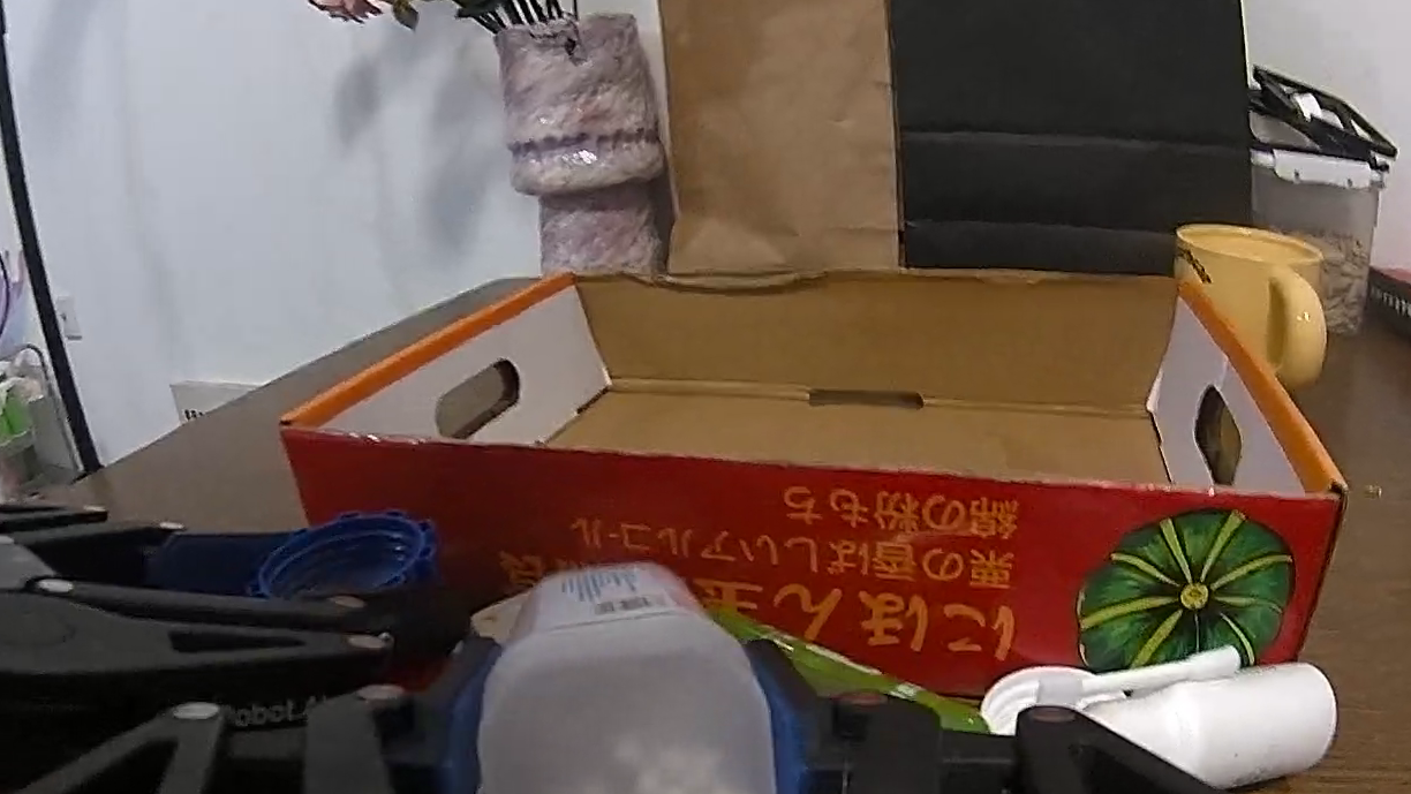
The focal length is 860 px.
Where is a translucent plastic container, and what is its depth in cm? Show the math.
Pixel: (650, 771)
Endpoints: (480, 736), (769, 723)
Size in the image = √((769 − 480)² + (736 − 723)²) = 289 px
Actual size ≈ 3.5 cm
Depth = focal length × actual size / size in the image = 860 × 3.5 / 289 = 10.4 cm
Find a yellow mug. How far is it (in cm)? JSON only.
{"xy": [1258, 277], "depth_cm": 35.2}
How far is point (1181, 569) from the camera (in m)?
0.17
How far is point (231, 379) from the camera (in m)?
1.22
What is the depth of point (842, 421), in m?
0.41
